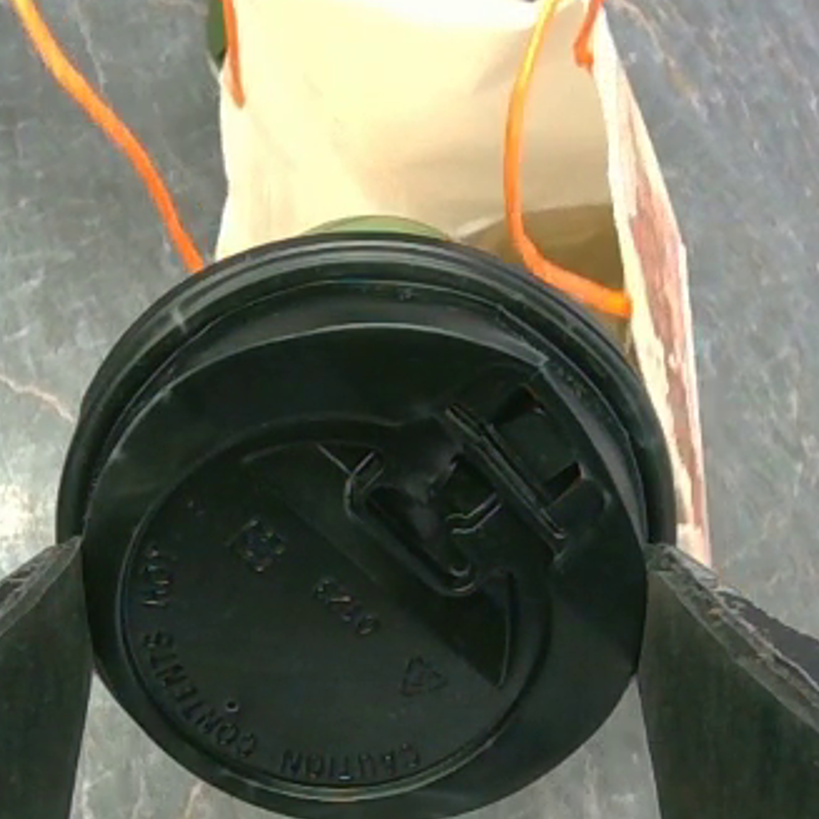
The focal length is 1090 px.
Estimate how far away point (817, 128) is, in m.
0.707
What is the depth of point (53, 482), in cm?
48.6
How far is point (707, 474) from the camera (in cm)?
59.3
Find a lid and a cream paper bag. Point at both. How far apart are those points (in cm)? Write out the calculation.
Lid: at (364, 487), depth ≈ 14.1 cm
Cream paper bag: at (379, 16), depth ≈ 37.0 cm
Gap across the image ≈ 15.3 cm
Depth gap = 37.0 − 14.1 = 22.9 cm
Total distance = √(gap across the image² + depth gap²) = √(15.3² + 22.9²) = 27.5 cm
